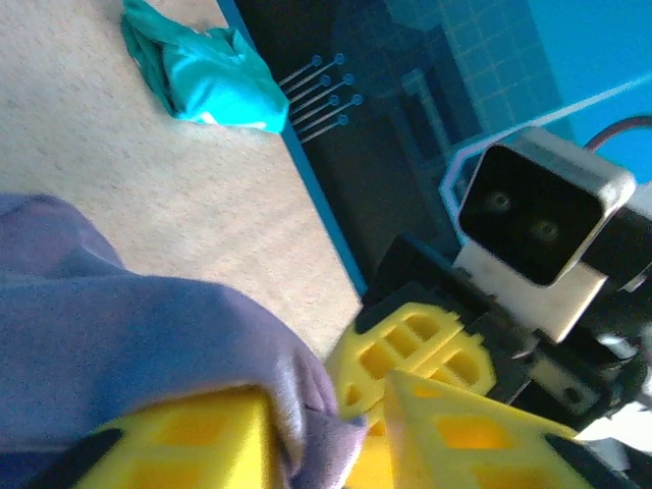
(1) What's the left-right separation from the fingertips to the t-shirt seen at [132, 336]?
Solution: Should be 0.041 m to the left.
